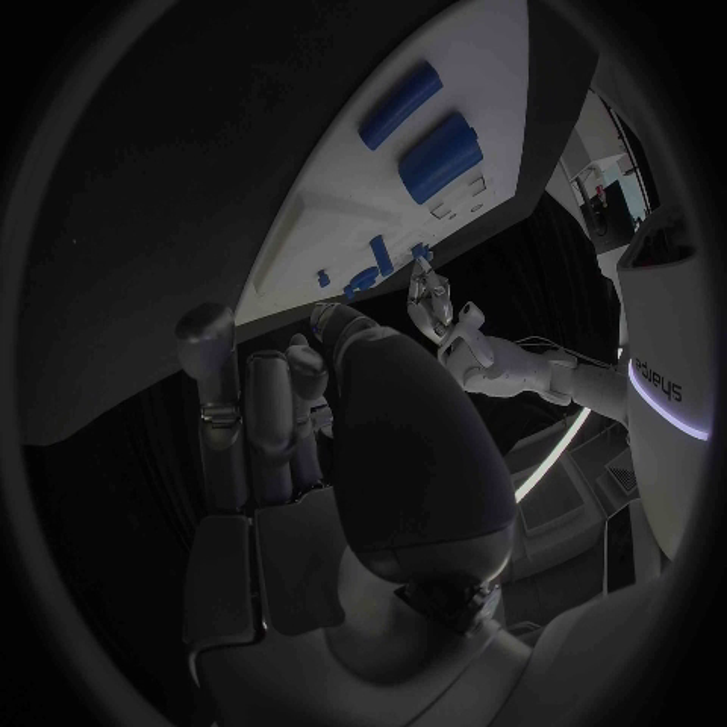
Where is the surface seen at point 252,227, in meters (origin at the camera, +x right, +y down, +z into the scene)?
(-0.081, -0.082, 0.132)

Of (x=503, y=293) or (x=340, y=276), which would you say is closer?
(x=340, y=276)

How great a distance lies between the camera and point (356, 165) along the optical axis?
4.59 inches

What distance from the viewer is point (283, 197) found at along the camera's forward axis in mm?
123

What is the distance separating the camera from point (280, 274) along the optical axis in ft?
0.585

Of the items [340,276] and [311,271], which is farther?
[340,276]

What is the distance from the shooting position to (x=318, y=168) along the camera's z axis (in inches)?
4.17

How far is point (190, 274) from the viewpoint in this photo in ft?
0.424

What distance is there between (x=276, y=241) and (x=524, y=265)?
1597mm

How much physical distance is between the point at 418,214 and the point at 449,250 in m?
0.415

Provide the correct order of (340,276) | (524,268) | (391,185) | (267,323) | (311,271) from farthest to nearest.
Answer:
(524,268), (267,323), (340,276), (311,271), (391,185)

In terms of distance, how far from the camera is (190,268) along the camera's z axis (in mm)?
124

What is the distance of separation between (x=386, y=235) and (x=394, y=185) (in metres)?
0.071

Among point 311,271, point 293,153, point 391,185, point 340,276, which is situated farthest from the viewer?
point 340,276

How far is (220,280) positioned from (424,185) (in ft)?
0.618

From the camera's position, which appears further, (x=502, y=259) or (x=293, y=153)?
(x=502, y=259)

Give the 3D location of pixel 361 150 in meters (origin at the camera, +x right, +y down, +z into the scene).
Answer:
(0.003, -0.109, 0.105)

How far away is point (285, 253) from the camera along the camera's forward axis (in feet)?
0.498

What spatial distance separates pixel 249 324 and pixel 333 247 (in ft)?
0.671

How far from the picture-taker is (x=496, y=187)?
0.727 ft

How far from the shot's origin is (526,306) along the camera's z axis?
1150 millimetres

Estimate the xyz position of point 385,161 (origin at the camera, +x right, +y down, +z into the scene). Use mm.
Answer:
(21, -118, 122)

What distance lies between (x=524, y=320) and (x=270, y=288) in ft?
5.318
